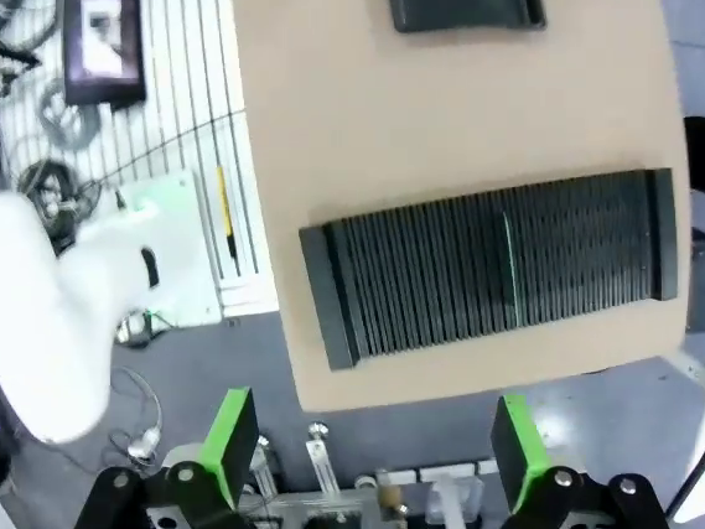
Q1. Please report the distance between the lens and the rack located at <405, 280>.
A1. 52.6 centimetres

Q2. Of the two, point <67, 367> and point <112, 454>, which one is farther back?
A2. point <112, 454>

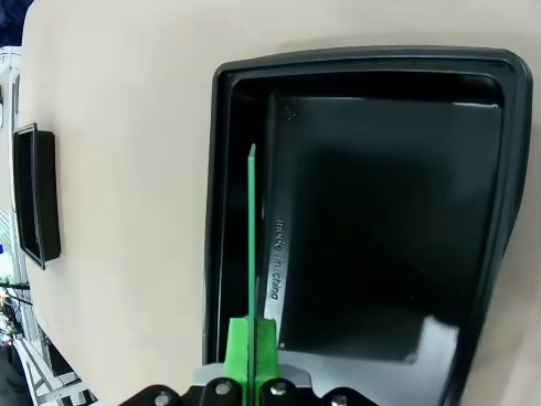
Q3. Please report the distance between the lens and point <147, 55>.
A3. 28.2 centimetres

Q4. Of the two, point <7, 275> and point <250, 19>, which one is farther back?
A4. point <7, 275>

